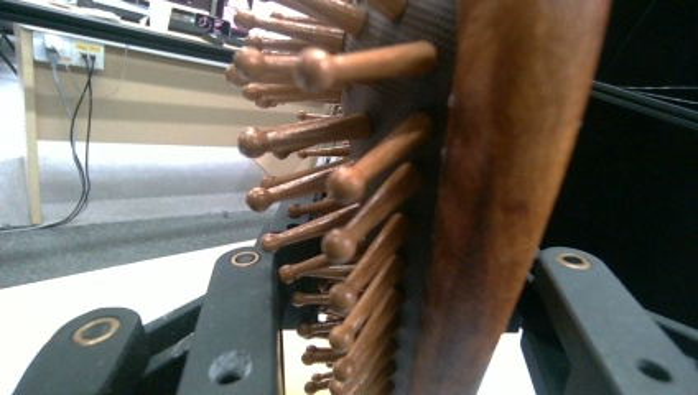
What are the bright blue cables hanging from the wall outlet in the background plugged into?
The cables hanging from the outlet are dark and grey, not bright blue, and they are plugged into the outlet panel.
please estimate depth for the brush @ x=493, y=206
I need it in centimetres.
5.2 centimetres
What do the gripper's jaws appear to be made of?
Dark plastic with metal-ringed holes
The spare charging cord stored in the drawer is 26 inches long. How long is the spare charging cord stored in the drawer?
The spare charging cord is 26 inches long.
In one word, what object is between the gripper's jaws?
Hairbrush
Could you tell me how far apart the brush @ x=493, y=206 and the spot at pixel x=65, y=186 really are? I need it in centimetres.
185.3 centimetres
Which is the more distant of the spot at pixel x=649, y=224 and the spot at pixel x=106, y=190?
the spot at pixel x=106, y=190
